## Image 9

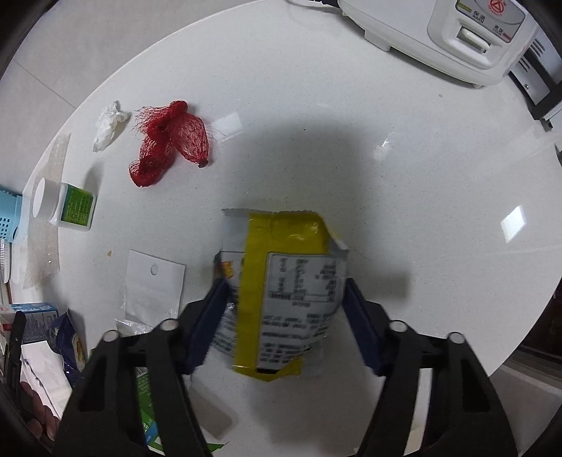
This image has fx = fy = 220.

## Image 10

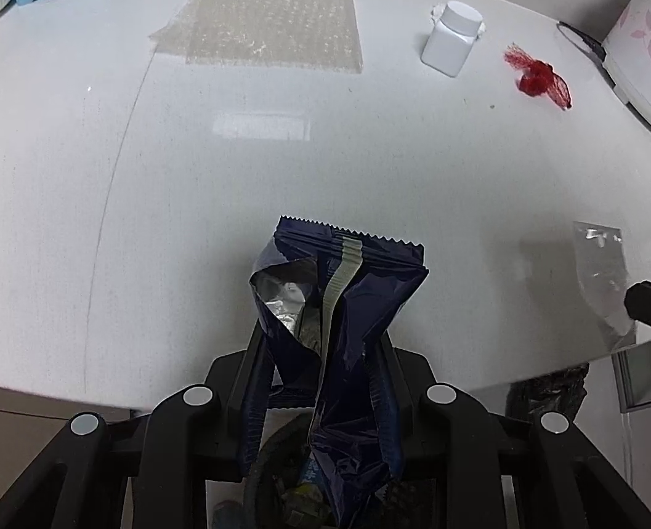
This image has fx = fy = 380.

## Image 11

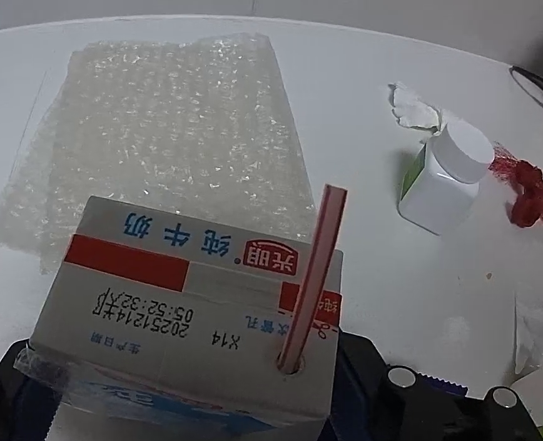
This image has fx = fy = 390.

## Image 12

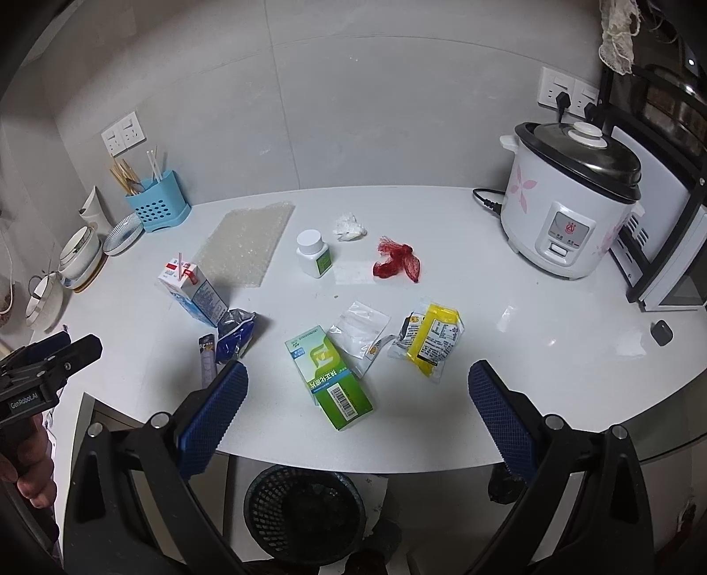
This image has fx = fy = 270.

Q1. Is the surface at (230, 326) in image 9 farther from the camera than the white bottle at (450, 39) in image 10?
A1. No.

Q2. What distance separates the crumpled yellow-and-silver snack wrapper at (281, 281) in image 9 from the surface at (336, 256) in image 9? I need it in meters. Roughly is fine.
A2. Approx. 0.03 metres.

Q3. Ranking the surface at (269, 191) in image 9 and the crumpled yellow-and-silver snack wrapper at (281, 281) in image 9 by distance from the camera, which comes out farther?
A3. The surface at (269, 191) in image 9.

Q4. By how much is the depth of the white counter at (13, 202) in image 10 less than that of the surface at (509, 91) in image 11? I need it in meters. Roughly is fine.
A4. 0.22 metres.

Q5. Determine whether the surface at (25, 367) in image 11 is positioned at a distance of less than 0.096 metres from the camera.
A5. Yes.

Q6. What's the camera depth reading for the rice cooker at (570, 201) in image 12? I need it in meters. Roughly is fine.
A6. Approx. 0.28 metres.

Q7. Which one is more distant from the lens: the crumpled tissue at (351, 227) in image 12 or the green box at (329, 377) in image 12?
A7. The crumpled tissue.

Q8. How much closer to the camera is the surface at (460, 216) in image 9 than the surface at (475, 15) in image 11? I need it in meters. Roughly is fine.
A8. 0.28 metres.

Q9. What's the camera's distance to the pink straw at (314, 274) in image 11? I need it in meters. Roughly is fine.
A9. Approx. 0.07 metres.

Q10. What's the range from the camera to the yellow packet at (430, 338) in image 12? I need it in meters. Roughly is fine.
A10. Approx. 0.33 metres.

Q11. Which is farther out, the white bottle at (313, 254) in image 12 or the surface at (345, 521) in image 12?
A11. The surface at (345, 521) in image 12.

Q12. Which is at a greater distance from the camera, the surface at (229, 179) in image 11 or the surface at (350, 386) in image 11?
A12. The surface at (229, 179) in image 11.

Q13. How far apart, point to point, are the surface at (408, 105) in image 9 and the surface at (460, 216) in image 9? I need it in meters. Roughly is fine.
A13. Approx. 0.10 metres.

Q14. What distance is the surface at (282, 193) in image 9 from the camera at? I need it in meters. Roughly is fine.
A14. Approx. 0.14 metres.

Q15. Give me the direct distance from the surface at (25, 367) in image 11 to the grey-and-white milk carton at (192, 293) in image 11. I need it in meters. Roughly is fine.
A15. Approx. 0.04 metres.

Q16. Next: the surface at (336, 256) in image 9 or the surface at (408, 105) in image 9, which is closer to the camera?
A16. The surface at (336, 256) in image 9.

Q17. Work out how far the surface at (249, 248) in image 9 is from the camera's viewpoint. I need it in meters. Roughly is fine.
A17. Approx. 0.11 metres.

